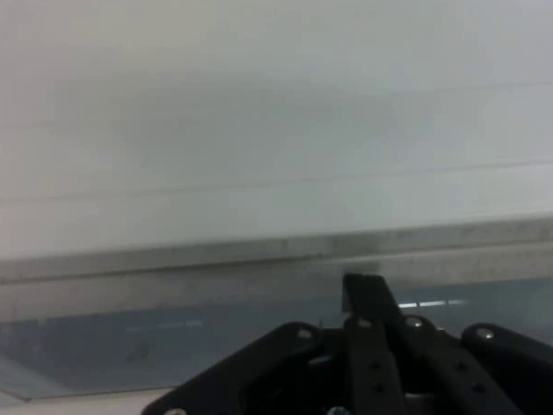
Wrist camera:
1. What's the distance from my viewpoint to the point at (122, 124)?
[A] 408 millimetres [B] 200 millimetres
[B]
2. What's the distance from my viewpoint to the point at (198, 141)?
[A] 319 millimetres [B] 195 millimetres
[B]
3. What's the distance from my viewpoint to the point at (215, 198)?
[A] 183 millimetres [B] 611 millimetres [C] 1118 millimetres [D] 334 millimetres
[A]
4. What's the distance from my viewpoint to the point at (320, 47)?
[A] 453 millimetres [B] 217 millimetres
[B]
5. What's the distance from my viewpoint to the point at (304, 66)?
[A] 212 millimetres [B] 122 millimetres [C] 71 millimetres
[A]
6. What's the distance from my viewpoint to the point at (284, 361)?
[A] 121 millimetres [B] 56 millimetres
[A]
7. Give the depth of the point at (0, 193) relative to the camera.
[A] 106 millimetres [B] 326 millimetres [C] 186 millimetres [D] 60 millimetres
[C]
